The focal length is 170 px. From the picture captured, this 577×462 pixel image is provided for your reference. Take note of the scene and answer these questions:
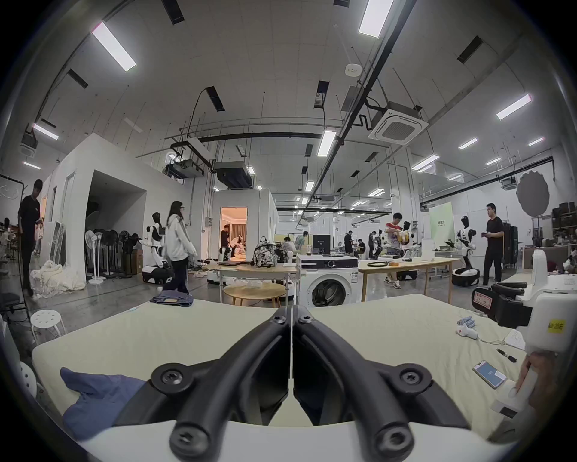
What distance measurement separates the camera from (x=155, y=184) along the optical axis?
13.449 feet

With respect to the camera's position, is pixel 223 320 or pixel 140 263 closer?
pixel 223 320

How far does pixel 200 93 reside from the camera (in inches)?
141.00

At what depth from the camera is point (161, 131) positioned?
4.926 m

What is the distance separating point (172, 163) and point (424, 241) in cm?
743.3

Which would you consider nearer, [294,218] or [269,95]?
[269,95]

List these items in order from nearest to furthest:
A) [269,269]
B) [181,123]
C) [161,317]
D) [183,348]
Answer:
[183,348]
[161,317]
[269,269]
[181,123]

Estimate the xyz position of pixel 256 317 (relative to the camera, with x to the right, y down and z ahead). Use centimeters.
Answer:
(-18.7, 49.3, 89.1)

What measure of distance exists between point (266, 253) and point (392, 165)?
23.409 feet

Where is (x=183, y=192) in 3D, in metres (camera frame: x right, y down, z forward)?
(-3.971, -1.464, 5.594)

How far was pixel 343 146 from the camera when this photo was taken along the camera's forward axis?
684.7 cm

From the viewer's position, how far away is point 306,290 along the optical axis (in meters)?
1.582

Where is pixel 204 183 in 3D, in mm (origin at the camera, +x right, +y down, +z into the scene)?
(-3217, -1840, 5896)

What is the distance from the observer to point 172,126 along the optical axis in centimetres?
486.2

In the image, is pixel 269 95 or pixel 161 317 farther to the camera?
pixel 269 95

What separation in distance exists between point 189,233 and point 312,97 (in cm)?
625.4

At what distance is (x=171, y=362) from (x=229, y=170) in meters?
5.682

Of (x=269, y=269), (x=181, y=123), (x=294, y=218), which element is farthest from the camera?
(x=294, y=218)

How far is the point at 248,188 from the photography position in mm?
6627

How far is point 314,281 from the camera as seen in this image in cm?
158.2

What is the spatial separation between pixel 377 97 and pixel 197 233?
7.488 metres

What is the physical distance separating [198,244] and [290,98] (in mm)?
5815

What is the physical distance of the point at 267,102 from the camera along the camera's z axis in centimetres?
439.0
